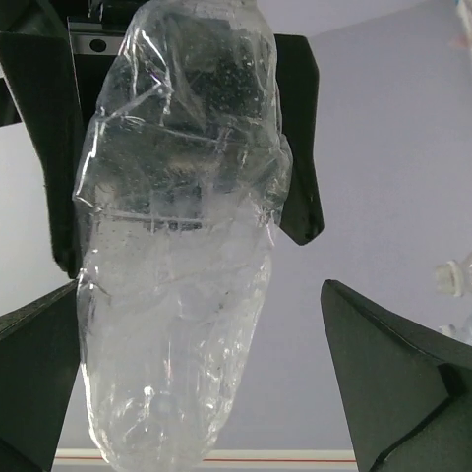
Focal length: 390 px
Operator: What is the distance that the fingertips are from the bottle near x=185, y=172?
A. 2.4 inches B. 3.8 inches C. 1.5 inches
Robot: A
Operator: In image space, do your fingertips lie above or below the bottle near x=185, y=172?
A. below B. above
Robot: A
